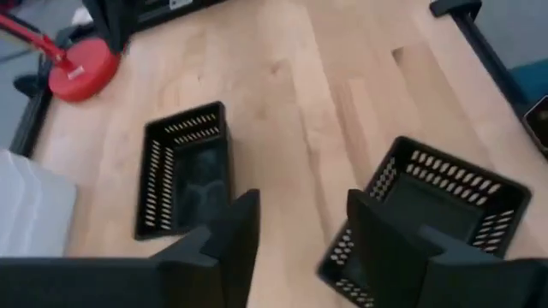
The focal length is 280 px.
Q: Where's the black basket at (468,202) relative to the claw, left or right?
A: Right
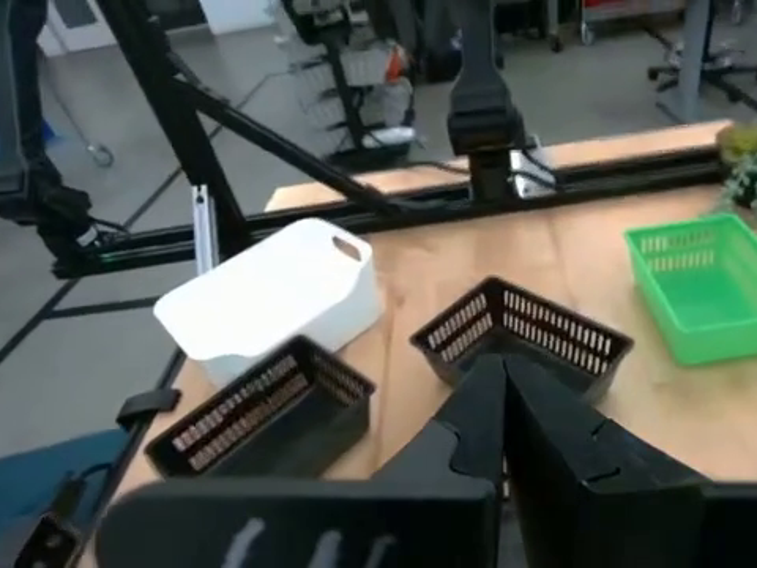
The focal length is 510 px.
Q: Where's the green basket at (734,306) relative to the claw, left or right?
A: Right
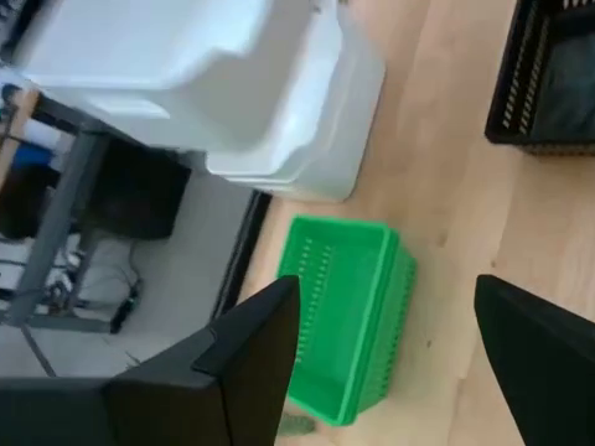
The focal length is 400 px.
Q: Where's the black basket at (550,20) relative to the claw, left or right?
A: Right
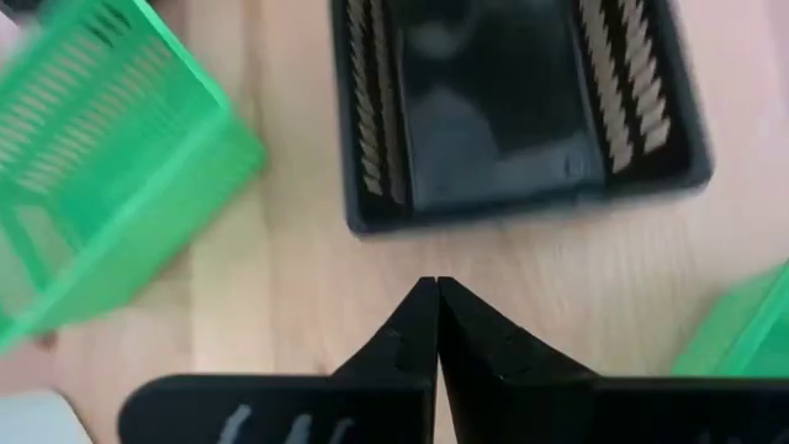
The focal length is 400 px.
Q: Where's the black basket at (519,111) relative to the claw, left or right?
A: Right
